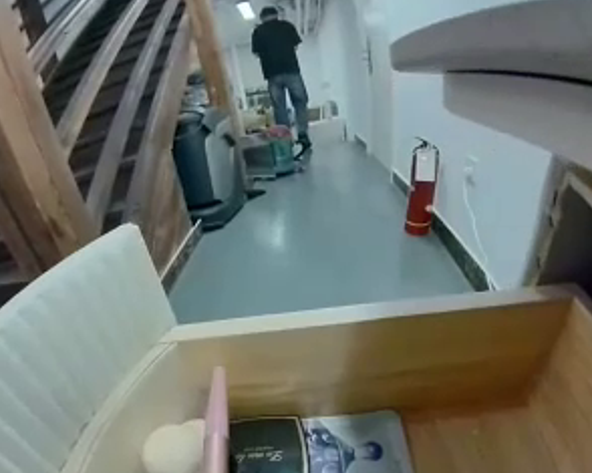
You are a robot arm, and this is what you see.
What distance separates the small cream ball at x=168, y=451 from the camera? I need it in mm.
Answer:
126mm
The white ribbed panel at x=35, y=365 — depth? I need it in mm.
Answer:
89mm
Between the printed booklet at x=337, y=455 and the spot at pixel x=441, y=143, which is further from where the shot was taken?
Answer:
The spot at pixel x=441, y=143
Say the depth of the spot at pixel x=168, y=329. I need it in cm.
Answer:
17.2cm
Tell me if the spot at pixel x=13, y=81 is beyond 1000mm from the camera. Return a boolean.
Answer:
False
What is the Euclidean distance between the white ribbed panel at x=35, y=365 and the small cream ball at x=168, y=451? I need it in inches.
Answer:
3.4in
